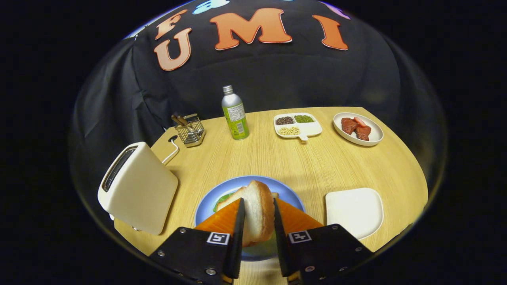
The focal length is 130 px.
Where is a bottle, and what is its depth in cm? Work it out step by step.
Location: (233, 108)
Endpoints: (224, 115), (244, 110)
Span in the image = √((244 - 224)² + (115 - 110)²) = 21 px
Physical span ≈ 6.2 cm
Depth = focal length × physical span / span in the image = 130 × 6.2 / 21 = 38.4 cm
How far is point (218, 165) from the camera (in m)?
0.35
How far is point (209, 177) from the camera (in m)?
0.32
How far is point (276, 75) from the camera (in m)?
0.52
